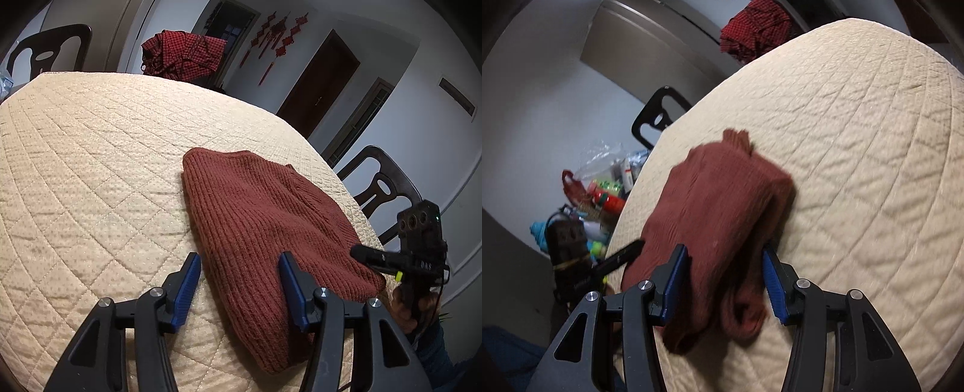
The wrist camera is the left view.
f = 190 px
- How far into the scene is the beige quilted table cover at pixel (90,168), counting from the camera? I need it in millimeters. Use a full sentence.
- The range from the camera to the beige quilted table cover at pixel (90,168) is 132 millimeters.
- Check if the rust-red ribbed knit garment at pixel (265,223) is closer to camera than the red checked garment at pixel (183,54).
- Yes
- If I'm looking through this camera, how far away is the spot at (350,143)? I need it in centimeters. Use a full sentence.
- From where the picture was taken, the spot at (350,143) is about 225 centimeters away.
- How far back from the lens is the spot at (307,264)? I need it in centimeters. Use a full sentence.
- From the lens, the spot at (307,264) is about 12 centimeters away.
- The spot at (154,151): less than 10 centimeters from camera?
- No
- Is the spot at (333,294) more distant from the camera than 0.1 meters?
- No
